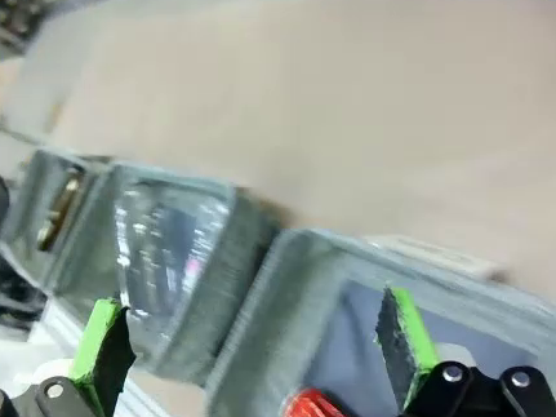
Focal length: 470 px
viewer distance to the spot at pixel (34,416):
3.6 in
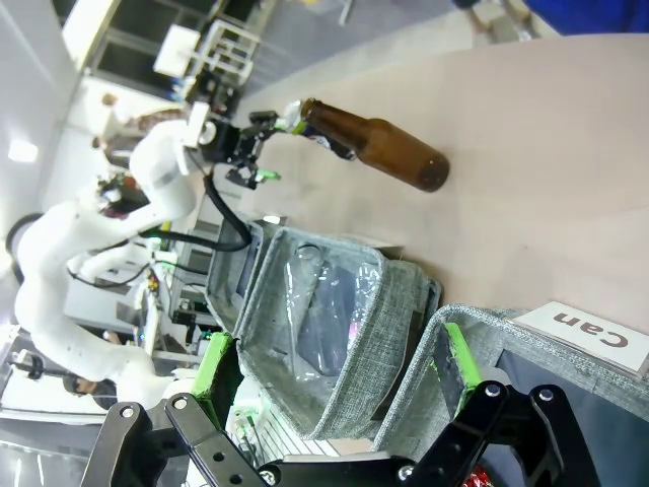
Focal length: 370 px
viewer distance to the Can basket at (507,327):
9.8 in
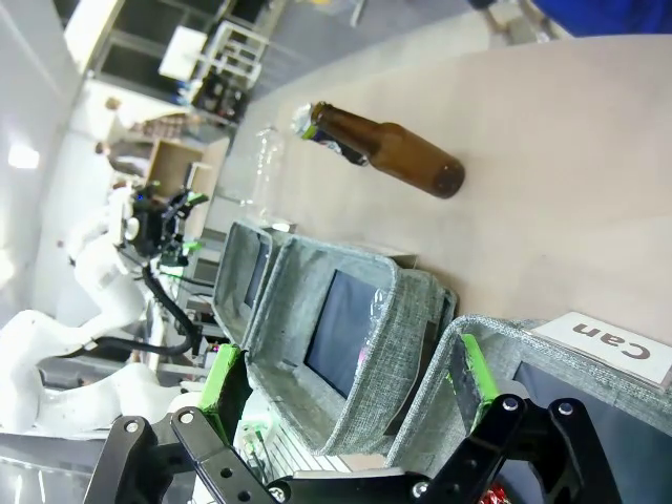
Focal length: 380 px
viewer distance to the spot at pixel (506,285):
14.1 in
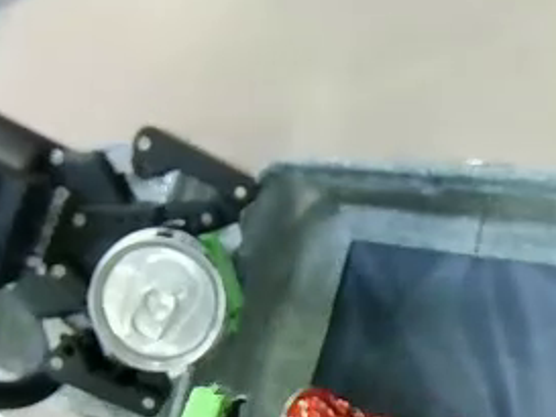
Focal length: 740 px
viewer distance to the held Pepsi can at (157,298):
12.0 in
